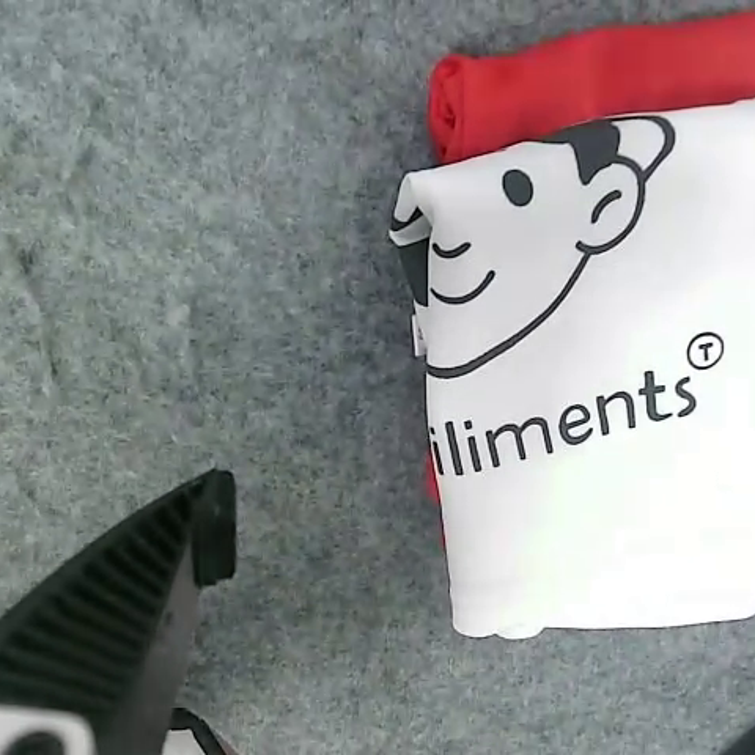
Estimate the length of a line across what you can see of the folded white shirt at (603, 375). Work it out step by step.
Real size ~ 16.6 cm
Endpoints: (578, 126), (630, 627)
Size in the image = sqrt((630 - 578)**2 + (627 - 126)**2) = 504 px
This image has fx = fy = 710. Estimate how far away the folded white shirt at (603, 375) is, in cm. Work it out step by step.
Distance from the camera = focal length * real size / size in the image = 710 * 16.6 / 504 = 23.4 cm
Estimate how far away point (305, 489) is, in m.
0.265
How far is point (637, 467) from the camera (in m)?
0.230
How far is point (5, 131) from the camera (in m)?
0.238
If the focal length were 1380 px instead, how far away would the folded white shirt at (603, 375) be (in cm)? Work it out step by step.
Distance from the camera = focal length * real size / size in the image = 1380 * 16.6 / 504 = 45.5 cm
